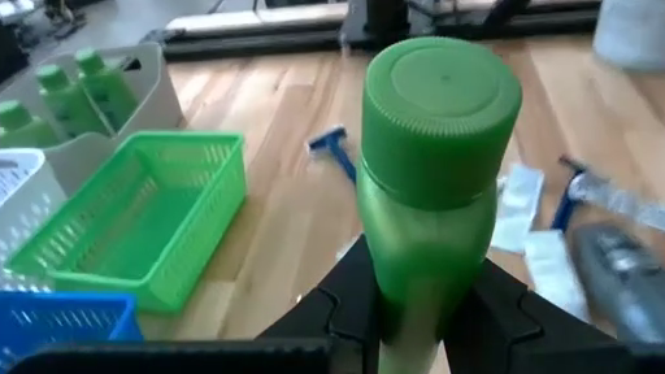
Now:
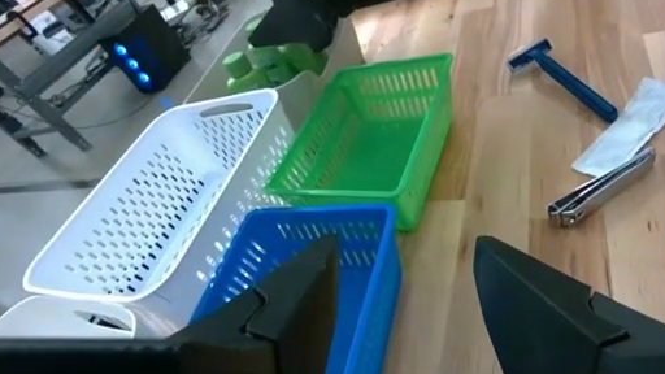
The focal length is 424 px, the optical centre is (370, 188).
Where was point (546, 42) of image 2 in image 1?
[342, 130]
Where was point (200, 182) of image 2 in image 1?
out of view
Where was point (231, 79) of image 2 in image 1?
[2, 130]
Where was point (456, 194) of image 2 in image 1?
[231, 274]
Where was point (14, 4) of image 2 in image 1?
out of view
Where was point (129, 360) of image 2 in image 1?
on the gripper
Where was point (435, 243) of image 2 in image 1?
[196, 327]
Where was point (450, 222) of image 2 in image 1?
[216, 305]
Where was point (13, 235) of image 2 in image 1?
out of view
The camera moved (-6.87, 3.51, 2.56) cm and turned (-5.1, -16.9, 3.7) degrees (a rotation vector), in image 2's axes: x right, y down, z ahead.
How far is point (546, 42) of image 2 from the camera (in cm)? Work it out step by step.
Match in image 1: (342, 130)
Lens distortion: small
Corrected for the turn = (342, 130) rotated by (5.1, 16.9, -3.7) degrees = (464, 87)
Parallax in x = 464 - 546 = -82 px
Pixels from centre = 464 - 370 = 94 px
Depth = (focal length * move right - pixels from centre * move ahead) / parallax = (424 * (-6.87) - 94 * 2.56) / (-82) = (-2912.88 - 240.64) / (-82) = -3153.52 / (-82) = 38.5 cm
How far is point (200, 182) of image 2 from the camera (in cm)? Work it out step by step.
Match in image 1: out of view, so can't triangulate
Depth ≈ 43.3 cm
